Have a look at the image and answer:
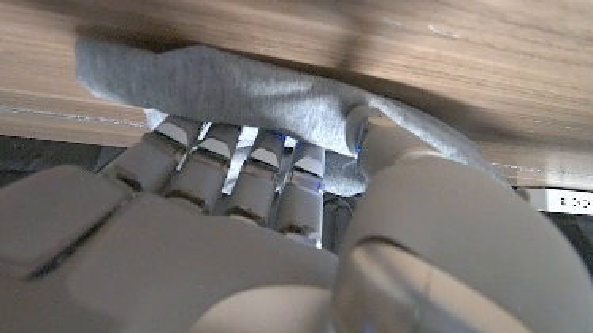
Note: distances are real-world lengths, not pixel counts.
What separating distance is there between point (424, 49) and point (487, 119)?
12.3 centimetres

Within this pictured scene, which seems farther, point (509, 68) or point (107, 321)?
point (509, 68)

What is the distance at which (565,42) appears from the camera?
0.123 metres

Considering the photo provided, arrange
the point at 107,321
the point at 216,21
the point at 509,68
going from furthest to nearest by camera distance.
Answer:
1. the point at 509,68
2. the point at 216,21
3. the point at 107,321

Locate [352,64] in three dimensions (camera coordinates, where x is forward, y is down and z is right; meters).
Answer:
(0.144, -0.040, 0.023)

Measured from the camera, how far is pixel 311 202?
121 mm

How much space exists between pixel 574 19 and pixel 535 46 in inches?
0.72

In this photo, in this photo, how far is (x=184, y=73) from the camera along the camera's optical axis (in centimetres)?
12.0

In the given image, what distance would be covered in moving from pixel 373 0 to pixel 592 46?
0.279 feet

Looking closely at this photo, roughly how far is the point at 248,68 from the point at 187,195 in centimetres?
4.8

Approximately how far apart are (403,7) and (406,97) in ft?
0.296

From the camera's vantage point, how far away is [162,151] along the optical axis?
107 mm

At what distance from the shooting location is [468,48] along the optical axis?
13.0 cm

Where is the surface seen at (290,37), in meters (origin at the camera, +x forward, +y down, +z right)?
(0.124, -0.044, -0.002)

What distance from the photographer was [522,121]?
23.1cm

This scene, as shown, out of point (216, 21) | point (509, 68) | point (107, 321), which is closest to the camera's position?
point (107, 321)

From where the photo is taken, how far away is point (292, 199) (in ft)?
0.392

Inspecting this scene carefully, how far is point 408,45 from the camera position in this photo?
0.423 ft

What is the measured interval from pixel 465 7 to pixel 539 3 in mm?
20

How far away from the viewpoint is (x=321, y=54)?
0.441ft

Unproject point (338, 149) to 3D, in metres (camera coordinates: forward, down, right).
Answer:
(0.149, -0.007, 0.017)

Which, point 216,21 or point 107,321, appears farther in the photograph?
point 216,21
